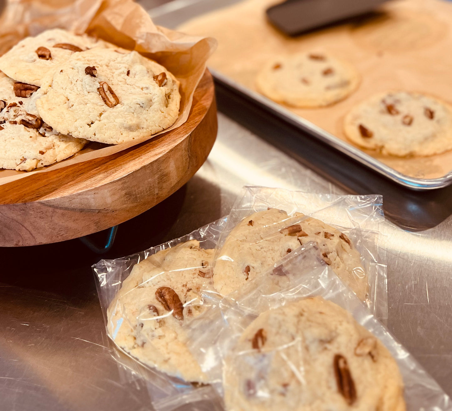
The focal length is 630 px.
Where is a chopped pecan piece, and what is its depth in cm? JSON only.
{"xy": [344, 379], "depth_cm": 31.7}
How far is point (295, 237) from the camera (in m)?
0.381
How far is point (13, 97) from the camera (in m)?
0.409
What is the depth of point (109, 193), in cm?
37.8
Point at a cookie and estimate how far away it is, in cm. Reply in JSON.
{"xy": [280, 242], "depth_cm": 38.1}
